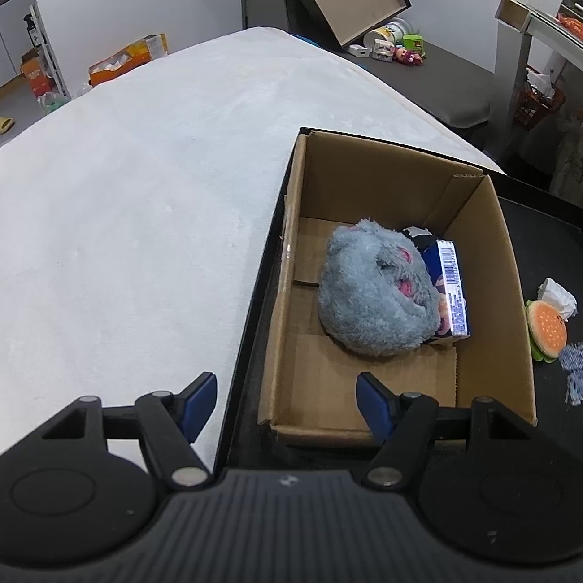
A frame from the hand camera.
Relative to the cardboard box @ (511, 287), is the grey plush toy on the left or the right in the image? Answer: left
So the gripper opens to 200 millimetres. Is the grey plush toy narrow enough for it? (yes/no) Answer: yes
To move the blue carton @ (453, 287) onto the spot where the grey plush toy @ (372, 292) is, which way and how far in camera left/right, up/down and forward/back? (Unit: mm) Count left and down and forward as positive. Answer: (65, 4, -18)
